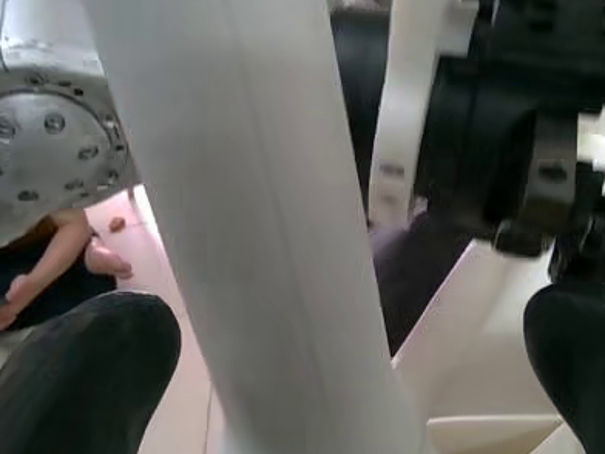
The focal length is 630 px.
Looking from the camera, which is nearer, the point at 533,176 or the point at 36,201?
the point at 533,176

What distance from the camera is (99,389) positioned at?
0.246 ft

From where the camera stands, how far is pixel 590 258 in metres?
0.129

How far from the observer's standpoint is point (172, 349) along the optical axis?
10.5cm

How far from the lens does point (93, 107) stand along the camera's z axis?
19.3 centimetres

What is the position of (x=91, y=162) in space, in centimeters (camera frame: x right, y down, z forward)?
(-6.9, -2.1, 20.7)

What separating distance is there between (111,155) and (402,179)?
0.113 meters

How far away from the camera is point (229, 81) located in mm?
95

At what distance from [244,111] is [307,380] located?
0.051 m

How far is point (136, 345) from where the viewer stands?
89 millimetres

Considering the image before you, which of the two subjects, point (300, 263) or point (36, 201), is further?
point (36, 201)

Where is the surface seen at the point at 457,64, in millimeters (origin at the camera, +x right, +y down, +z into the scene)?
(31, -33, 126)

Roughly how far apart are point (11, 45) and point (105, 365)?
0.137m

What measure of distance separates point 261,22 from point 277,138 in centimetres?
1.7

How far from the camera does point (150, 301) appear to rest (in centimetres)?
10.7

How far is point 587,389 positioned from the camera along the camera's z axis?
83mm

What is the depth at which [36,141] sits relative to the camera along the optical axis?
190 millimetres

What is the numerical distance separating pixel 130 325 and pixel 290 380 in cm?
3.6

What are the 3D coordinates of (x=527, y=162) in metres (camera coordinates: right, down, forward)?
(0.045, -0.013, 0.125)
